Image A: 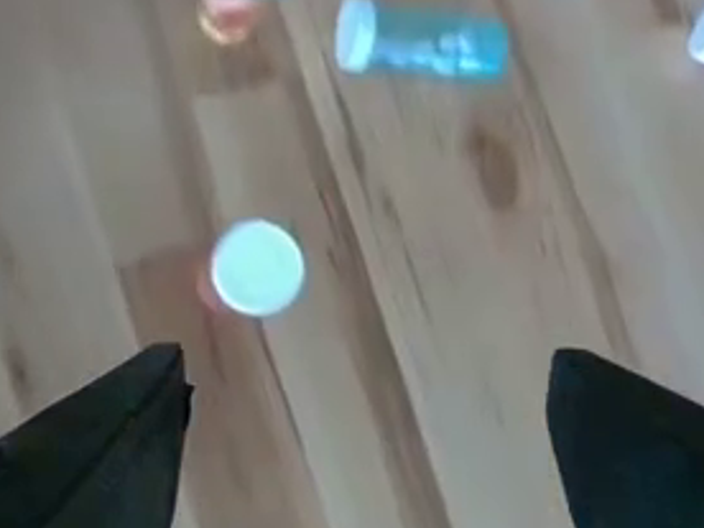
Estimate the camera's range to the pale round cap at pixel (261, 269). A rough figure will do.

about 0.24 m

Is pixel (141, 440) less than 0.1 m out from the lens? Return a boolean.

true

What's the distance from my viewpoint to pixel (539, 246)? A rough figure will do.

about 0.33 m

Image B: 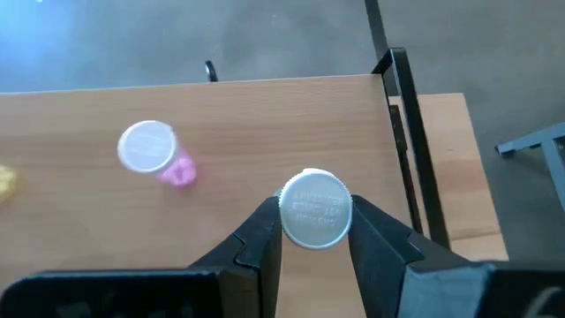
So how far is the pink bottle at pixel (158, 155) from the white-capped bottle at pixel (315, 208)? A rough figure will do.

about 0.08 m

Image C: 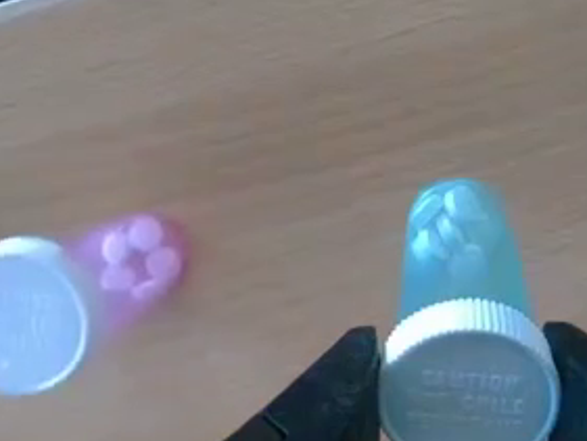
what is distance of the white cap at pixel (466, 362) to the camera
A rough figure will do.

about 0.09 m

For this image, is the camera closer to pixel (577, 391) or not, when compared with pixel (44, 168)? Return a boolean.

true

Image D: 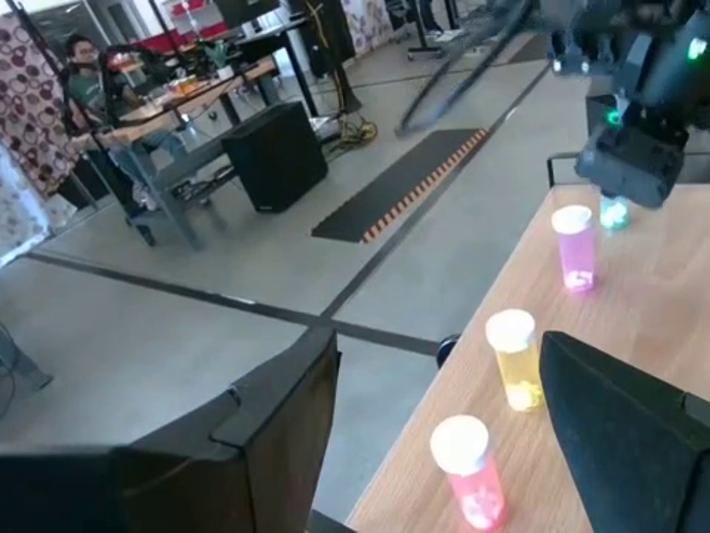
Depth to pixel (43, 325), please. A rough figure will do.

about 3.16 m

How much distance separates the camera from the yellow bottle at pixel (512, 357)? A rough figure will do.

about 0.26 m

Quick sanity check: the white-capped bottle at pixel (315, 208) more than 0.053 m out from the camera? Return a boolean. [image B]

true

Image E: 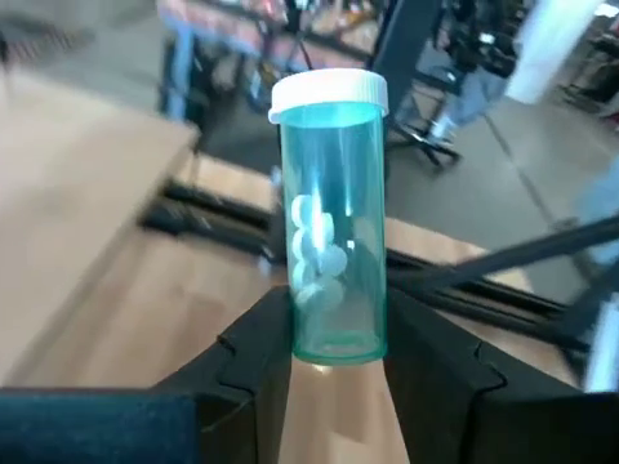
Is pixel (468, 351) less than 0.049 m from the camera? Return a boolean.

false

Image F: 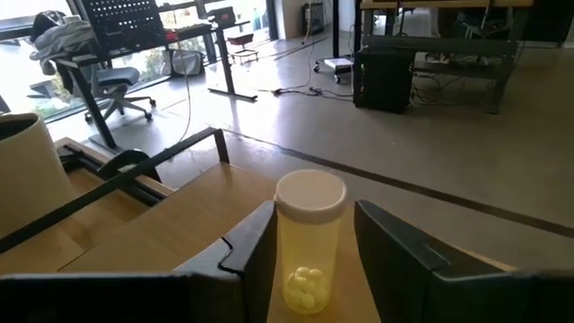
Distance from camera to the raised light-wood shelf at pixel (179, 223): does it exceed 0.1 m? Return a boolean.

true

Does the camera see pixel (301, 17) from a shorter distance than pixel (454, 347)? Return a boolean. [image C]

false

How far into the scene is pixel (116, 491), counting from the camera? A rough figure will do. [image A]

about 0.07 m

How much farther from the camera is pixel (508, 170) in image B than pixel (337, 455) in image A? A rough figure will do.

1.00 m

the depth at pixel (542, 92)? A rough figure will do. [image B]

about 1.42 m

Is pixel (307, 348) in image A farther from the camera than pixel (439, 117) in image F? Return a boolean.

false

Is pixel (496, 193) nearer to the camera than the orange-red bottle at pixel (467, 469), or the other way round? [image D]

the orange-red bottle at pixel (467, 469)

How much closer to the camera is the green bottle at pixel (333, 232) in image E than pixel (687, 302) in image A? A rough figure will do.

0.25 m

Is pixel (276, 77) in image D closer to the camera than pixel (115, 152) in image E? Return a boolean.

false

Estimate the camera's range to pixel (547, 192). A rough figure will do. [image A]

about 0.34 m

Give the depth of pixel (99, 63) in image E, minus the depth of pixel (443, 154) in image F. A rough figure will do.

0.74 m

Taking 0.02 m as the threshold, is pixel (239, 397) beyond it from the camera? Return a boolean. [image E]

true

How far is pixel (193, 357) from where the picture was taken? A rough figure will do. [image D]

about 2.30 m

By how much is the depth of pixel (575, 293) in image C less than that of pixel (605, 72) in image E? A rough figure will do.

4.82 m

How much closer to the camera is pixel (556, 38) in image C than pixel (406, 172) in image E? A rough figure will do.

2.67 m

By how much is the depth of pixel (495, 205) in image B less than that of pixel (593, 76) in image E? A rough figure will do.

3.89 m

